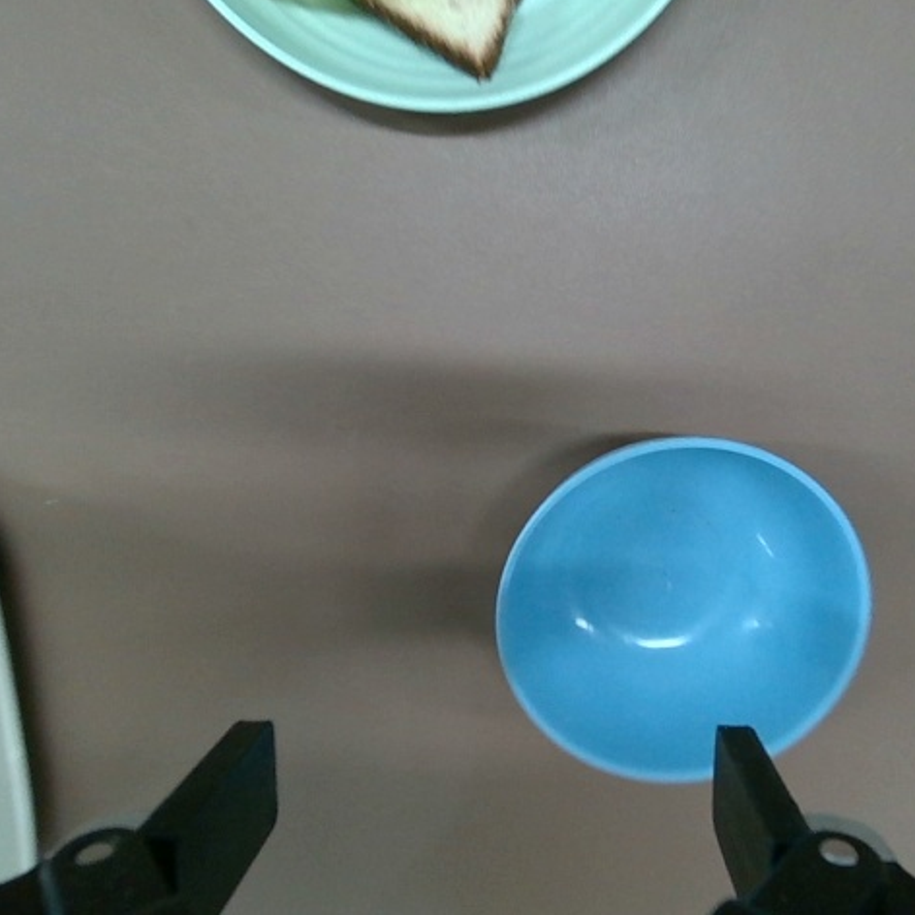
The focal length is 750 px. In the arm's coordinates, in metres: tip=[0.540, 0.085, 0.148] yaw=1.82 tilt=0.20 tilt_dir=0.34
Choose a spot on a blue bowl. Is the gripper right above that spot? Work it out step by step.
Blue bowl: pixel (687, 584)
Going straight down, the gripper lands at: (509, 553)
Error right in the picture ≈ 0.073 m
Error up in the picture ≈ -0.035 m
Picture right, in the arm's axes = (cos(yaw), sin(yaw)) = (cos(1.82), sin(1.82)) = (-0.247, 0.969)
Picture up, in the arm's axes = (-sin(yaw), cos(yaw)) = (-0.969, -0.247)
Move = error right × picture right + error up × picture up = 0.073 × (-0.247, 0.969) + (-0.035) × (-0.969, -0.247) = (0.016, 0.079) m
Target = tip + move = (0.540, 0.085) + (0.016, 0.079) = (0.556, 0.164) m
Length of the move = √(0.016² + 0.079²) = 0.081 m
Lined up (within 0.02 m)? 0.081 ≥ 0.02, so no
